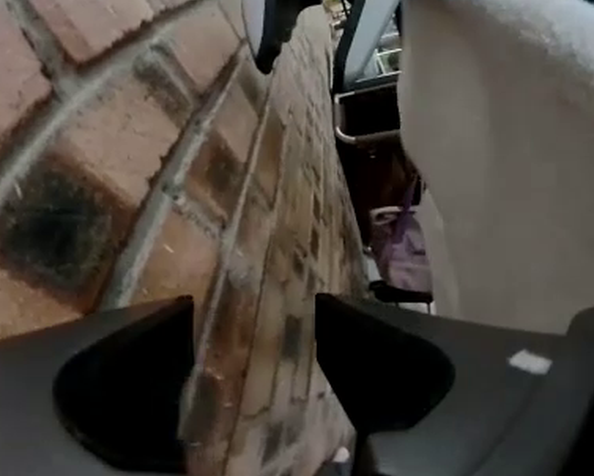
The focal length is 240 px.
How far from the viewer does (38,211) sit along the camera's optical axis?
0.173 ft

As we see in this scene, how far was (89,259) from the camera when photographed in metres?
0.072

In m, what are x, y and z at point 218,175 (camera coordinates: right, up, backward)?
(-0.054, 0.042, -0.152)

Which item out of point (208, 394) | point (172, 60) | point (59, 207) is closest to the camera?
point (59, 207)

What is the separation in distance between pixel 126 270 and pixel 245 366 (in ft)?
0.397

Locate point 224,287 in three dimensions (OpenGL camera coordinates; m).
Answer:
(-0.047, -0.034, -0.155)

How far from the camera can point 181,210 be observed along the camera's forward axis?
121mm

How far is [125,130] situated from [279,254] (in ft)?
0.608

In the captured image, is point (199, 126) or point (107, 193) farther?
point (199, 126)

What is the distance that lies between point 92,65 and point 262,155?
0.553 feet

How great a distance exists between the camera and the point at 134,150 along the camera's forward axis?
8.9cm

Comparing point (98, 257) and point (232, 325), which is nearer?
point (98, 257)

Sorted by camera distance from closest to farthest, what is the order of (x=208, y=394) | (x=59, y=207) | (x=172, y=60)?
1. (x=59, y=207)
2. (x=172, y=60)
3. (x=208, y=394)

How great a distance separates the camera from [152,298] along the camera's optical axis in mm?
101

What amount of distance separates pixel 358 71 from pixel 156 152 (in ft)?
0.412

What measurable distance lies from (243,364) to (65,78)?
0.662 ft

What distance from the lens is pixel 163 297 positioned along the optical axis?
10.7cm

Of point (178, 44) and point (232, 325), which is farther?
point (232, 325)

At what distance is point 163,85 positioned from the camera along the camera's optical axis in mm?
101

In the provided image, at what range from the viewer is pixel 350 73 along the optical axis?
0.120 meters

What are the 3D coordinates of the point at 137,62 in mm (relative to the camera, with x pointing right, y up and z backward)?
(-80, 88, -83)

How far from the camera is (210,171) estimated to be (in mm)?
144

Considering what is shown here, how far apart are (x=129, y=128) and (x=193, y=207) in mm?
57
